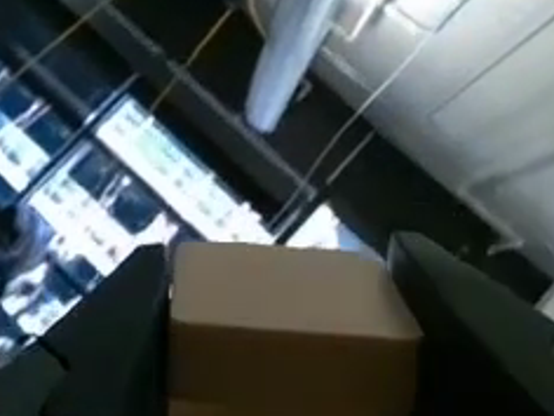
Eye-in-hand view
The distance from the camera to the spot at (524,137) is 3740 mm.
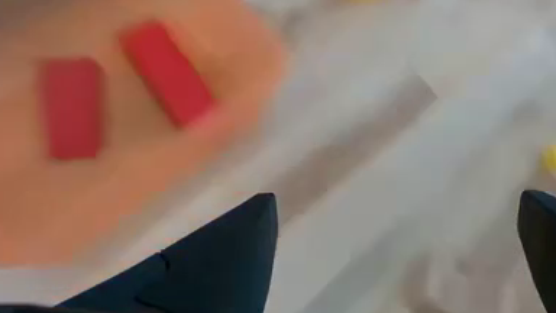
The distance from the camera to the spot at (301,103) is 344 mm.
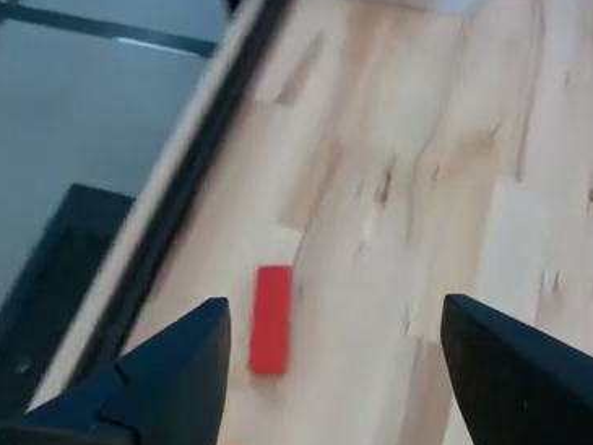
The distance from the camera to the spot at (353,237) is 407 mm.
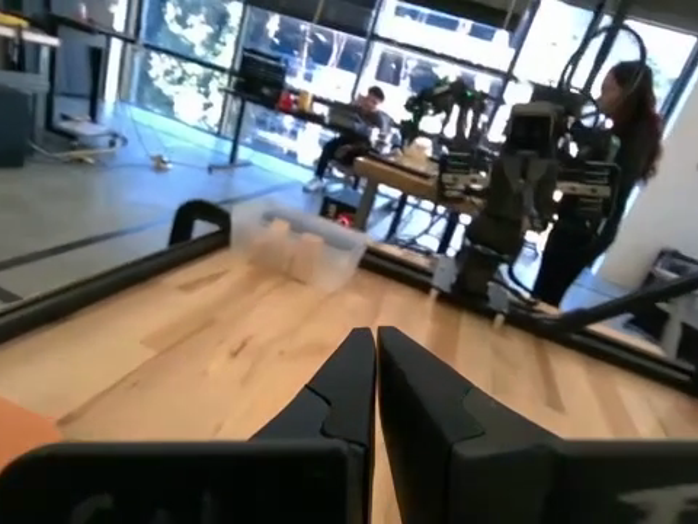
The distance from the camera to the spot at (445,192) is 552 mm.
